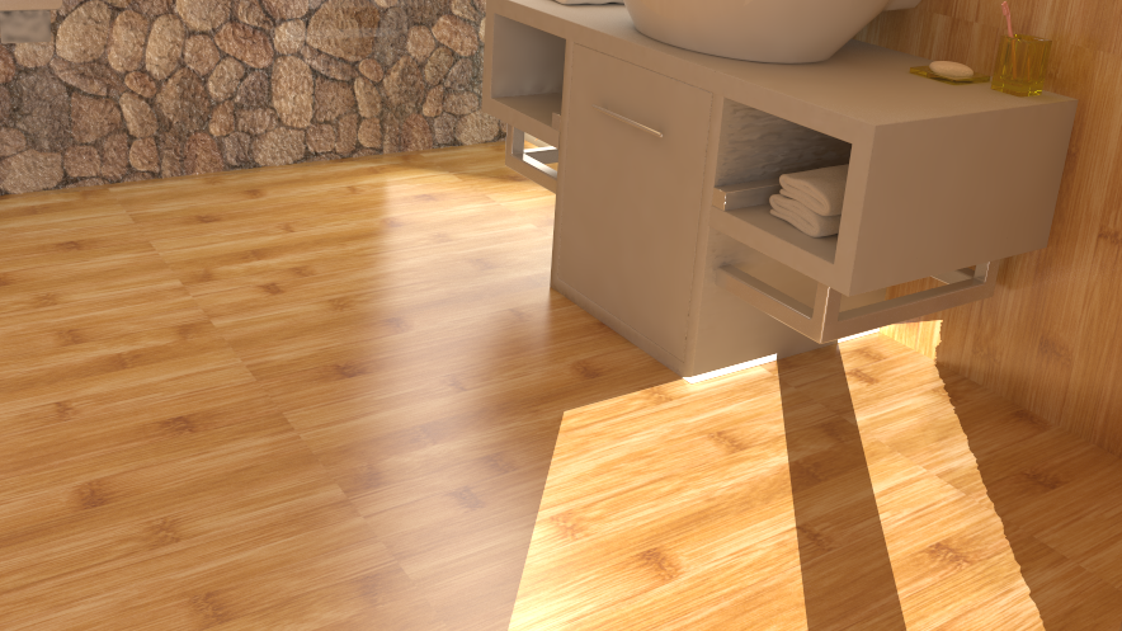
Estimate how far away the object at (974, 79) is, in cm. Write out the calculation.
Edge pixels: (909, 69), (989, 81)
True size ≈ 14.3 cm
Size in pixels = √((989 − 909)² + (81 − 69)²) = 81 px
Focal length ≈ 1130 px
Distance from the camera = focal length × true size / size in pixels = 1130 × 14.3 / 81 = 199.5 cm
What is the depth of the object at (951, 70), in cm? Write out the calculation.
Edge pixels: (929, 65), (973, 74)
True size ≈ 8.0 cm
Size in pixels = √((973 − 929)² + (74 − 65)²) = 45 px
Distance from the camera = focal length × true size / size in pixels = 1130 × 8.0 / 45 = 200.9 cm
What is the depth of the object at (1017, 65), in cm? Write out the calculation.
Edge pixels: (1027, 35), (1016, 96)
True size ≈ 10.3 cm
Size in pixels = √((1027 − 1016)² + (96 − 35)²) = 62 px
Distance from the camera = focal length × true size / size in pixels = 1130 × 10.3 / 62 = 187.7 cm
